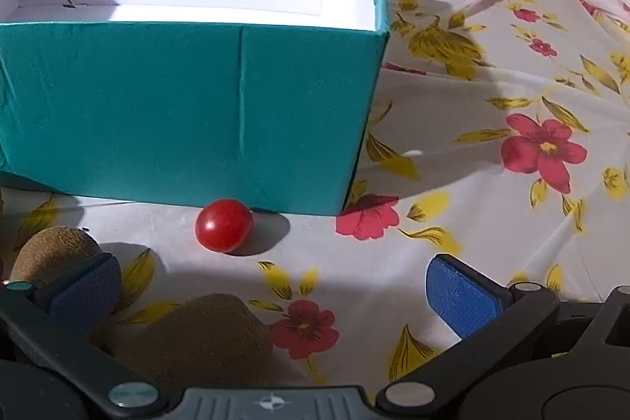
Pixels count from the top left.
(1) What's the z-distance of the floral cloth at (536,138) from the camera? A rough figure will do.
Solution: 29 cm
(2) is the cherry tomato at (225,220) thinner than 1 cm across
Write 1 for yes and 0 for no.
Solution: 0
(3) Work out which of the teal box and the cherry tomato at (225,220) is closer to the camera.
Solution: The teal box
